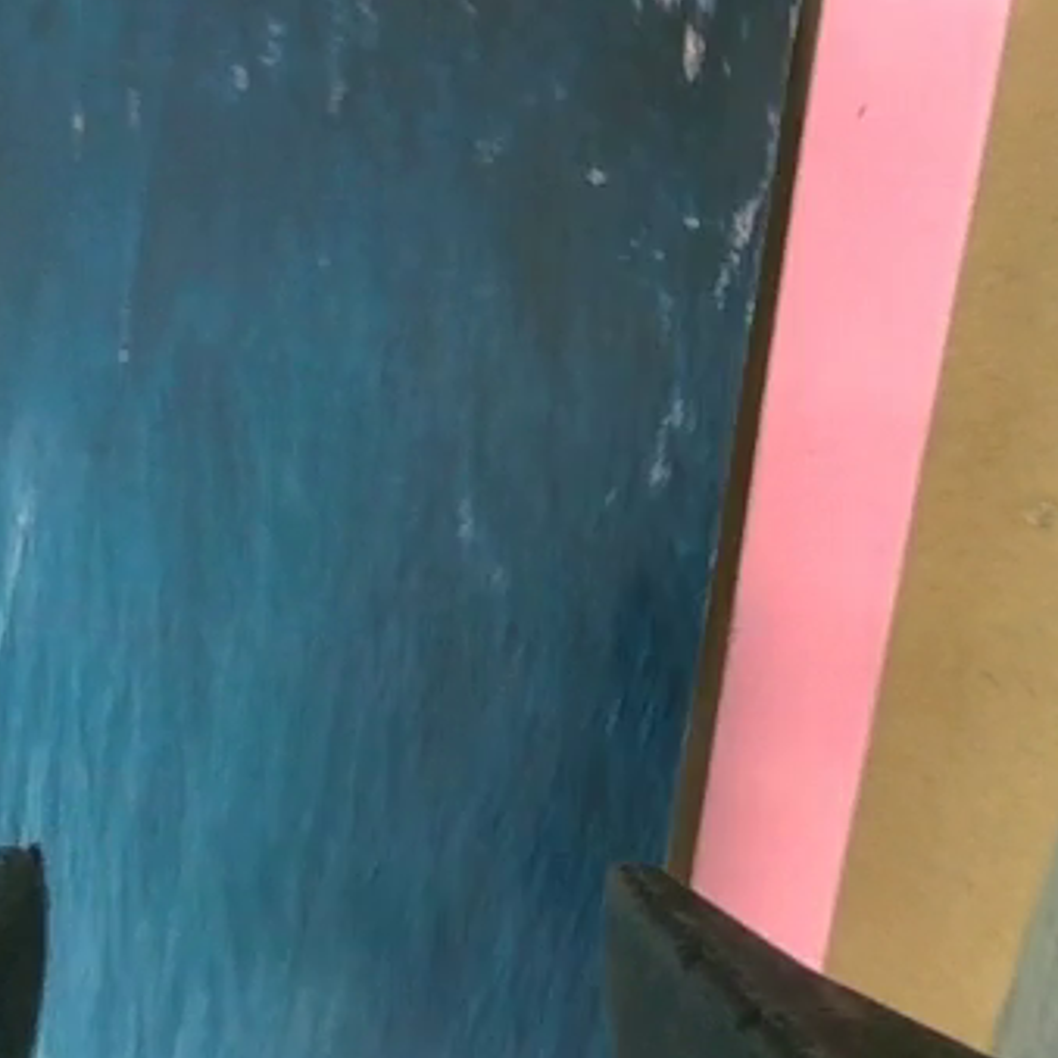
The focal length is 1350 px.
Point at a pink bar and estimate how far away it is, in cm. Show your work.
Position in the image: (909, 54)
Edge pixels: (760, 436), (919, 464)
Size in the image = √((919 − 760)² + (464 − 436)²) = 161 px
Actual size ≈ 2.0 cm
Distance = focal length × actual size / size in the image = 1350 × 2.0 / 161 = 16.8 cm
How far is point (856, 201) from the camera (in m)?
0.165
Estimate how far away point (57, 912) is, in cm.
27.9
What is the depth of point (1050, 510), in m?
0.185
